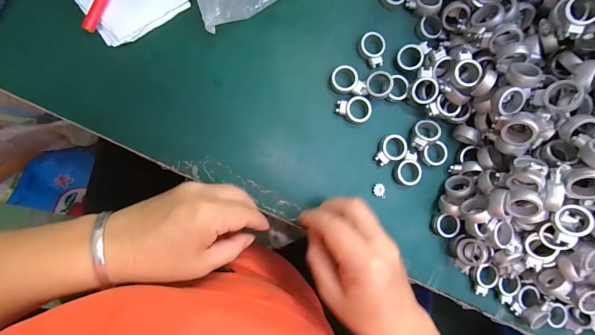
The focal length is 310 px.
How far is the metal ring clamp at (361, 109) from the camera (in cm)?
30.4
